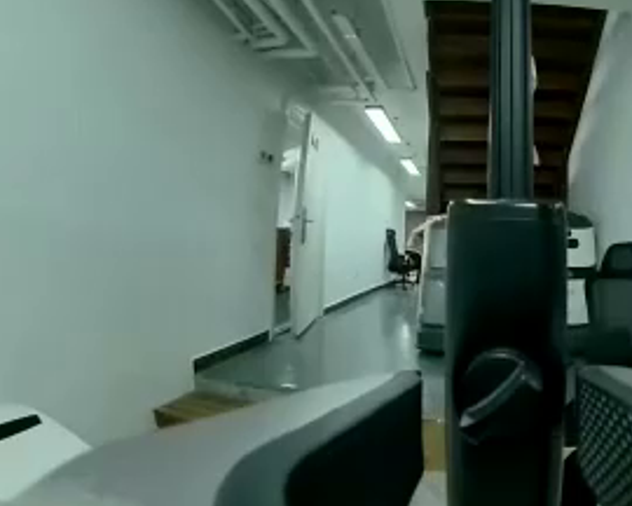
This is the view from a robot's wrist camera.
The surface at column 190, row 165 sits 231.0 cm from the camera.
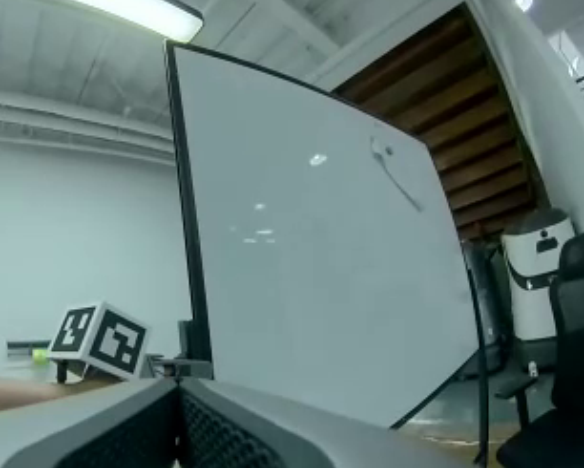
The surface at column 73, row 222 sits 165.7 cm from the camera.
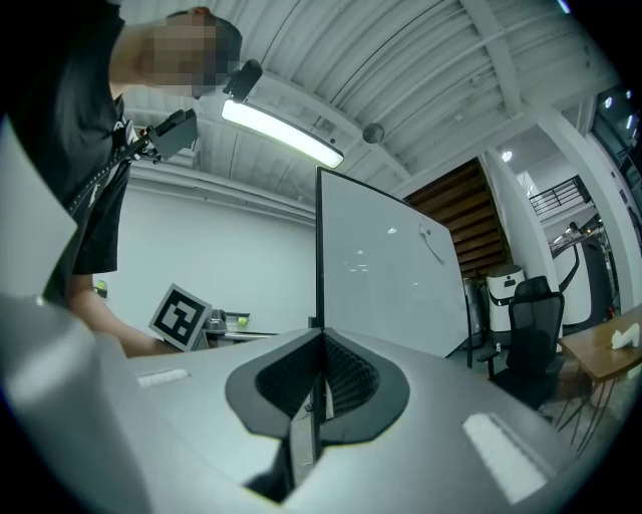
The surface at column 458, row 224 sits 198.5 cm from the camera.
